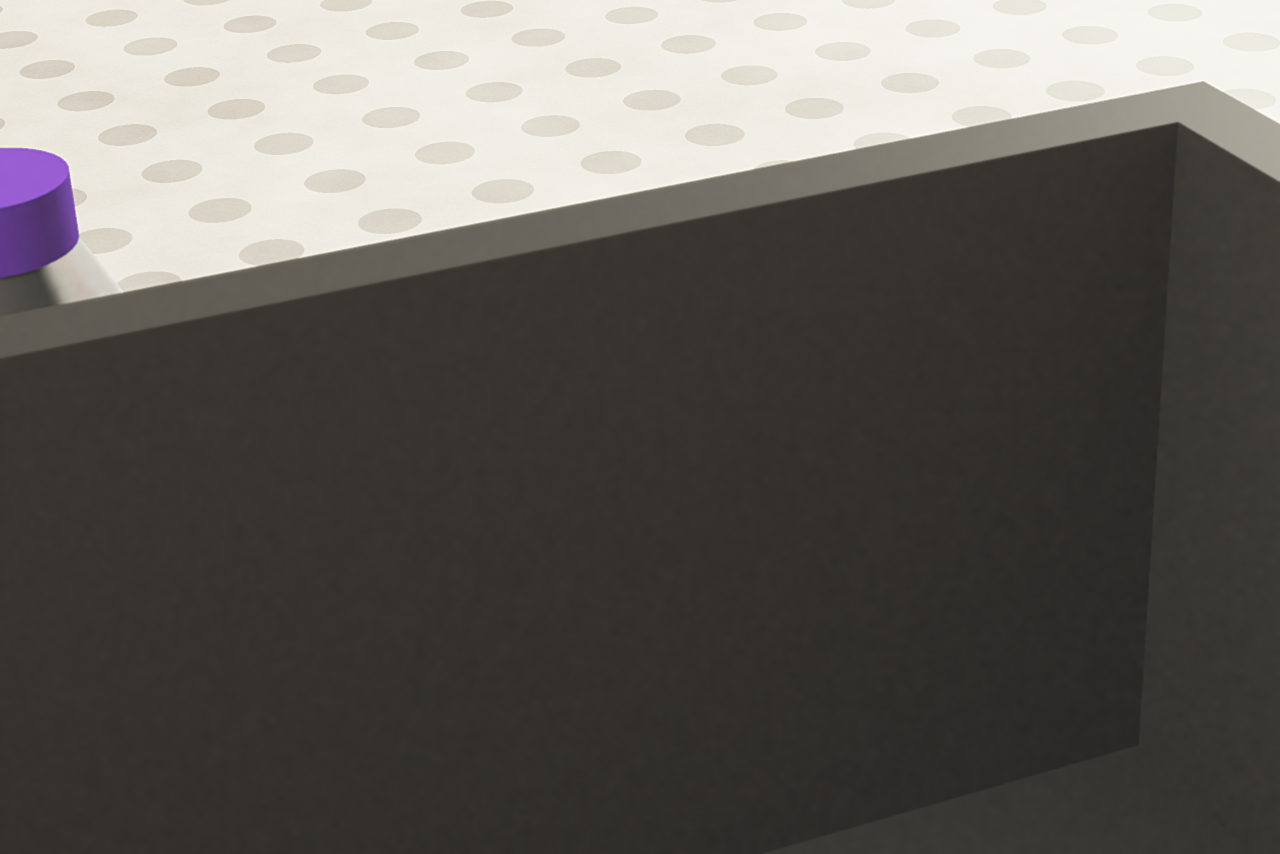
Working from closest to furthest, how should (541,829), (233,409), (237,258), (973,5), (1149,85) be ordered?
1. (233,409)
2. (541,829)
3. (237,258)
4. (1149,85)
5. (973,5)

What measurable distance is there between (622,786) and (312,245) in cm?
28.7

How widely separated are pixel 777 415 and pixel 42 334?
0.112m

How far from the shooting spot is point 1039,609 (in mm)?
428

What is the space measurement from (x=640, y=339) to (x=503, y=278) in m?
0.025

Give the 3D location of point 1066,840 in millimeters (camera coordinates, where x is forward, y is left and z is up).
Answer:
(428, -71, -69)

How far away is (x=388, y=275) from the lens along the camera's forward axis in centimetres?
35.7

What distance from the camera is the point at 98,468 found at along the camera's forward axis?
35.1cm

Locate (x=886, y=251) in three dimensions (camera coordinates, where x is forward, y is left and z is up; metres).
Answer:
(0.386, -0.037, 0.026)

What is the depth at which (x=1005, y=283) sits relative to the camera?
0.397m

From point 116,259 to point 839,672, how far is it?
1.010 feet

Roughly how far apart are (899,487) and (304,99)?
1.297 feet

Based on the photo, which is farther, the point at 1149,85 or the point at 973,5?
the point at 973,5

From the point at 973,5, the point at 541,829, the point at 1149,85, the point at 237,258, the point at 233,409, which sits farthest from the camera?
the point at 973,5

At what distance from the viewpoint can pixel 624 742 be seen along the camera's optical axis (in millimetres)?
407

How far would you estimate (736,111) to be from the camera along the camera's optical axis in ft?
2.419

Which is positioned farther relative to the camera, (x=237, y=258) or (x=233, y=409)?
(x=237, y=258)

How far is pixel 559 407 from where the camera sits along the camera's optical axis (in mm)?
375

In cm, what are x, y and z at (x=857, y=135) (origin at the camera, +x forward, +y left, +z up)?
(71.7, -6.1, 8.2)

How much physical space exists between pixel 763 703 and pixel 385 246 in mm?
102

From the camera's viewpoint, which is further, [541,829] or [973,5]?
[973,5]

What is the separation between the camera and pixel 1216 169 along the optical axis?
38.9 cm

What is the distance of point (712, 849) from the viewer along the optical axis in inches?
16.67
